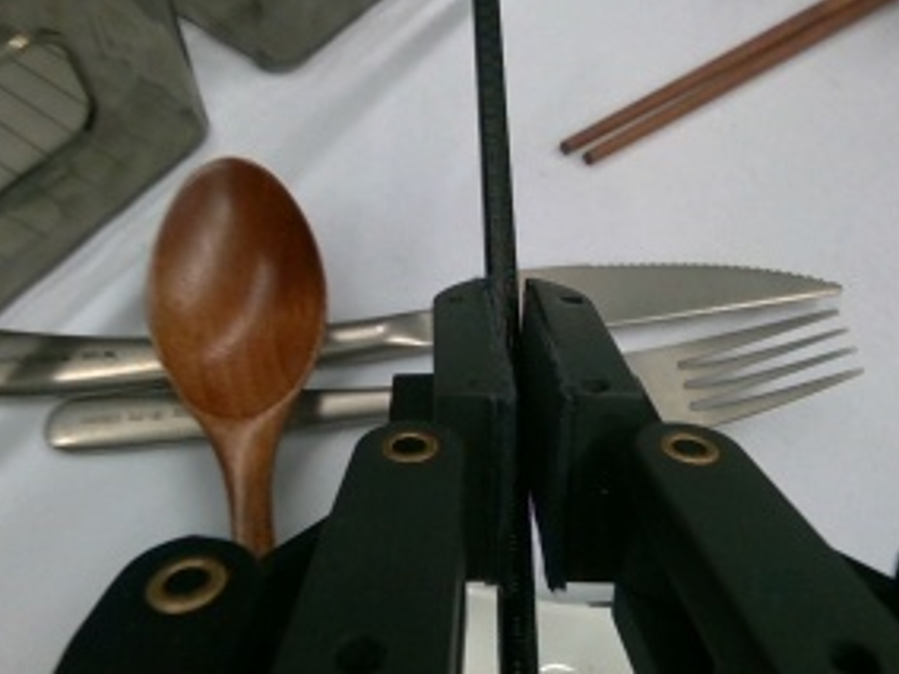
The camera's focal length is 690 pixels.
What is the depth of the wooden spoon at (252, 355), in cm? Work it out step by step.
Physical size ≈ 3.7 cm
Edges: (159, 355), (318, 355)
Size in the image = 318 - 159 = 159 px
Distance = focal length * physical size / size in the image = 690 * 3.7 / 159 = 16.1 cm
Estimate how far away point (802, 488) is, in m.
0.170
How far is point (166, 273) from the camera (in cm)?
16.6
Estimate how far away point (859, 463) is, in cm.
17.5
